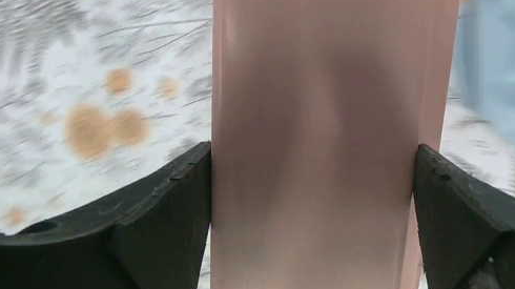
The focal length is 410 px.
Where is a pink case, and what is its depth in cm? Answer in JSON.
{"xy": [317, 126], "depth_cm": 13.2}
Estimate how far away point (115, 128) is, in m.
0.337
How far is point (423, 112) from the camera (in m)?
0.139
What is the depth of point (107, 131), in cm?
33.9
